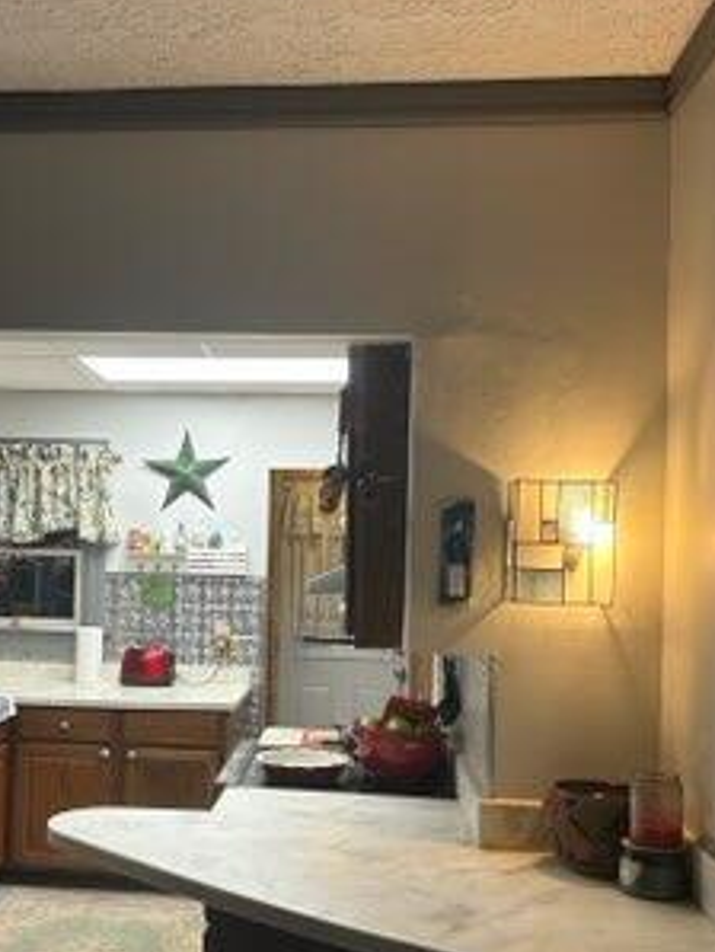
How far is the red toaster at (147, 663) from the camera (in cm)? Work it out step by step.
Opposite edges: (120, 665), (175, 665)
Actual size ≈ 26.5 cm
Apparent size = 175 - 120 = 55 px
Focal length ≈ 1050 px
Distance from the camera = focal length * actual size / apparent size = 1050 * 26.5 / 55 = 505.9 cm
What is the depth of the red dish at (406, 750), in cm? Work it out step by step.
Opposite edges: (355, 749), (445, 760)
Actual size ≈ 24.4 cm
Apparent size = sqrt((445 - 355)^2 + (760 - 749)^2) = 91 px
Distance from the camera = focal length * actual size / apparent size = 1050 * 24.4 / 91 = 281.5 cm
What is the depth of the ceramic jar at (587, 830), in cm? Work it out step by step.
Opposite edges: (587, 778), (587, 877)
Actual size ≈ 18.2 cm
Apparent size = 877 - 778 = 99 px
Distance from the camera = focal length * actual size / apparent size = 1050 * 18.2 / 99 = 193.0 cm
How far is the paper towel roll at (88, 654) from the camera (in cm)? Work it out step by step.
Opposite edges: (89, 625), (88, 683)
Actual size ≈ 28.1 cm
Apparent size = sqrt((89 - 88)^2 + (683 - 625)^2) = 58 px
Distance from the camera = focal length * actual size / apparent size = 1050 * 28.1 / 58 = 508.7 cm
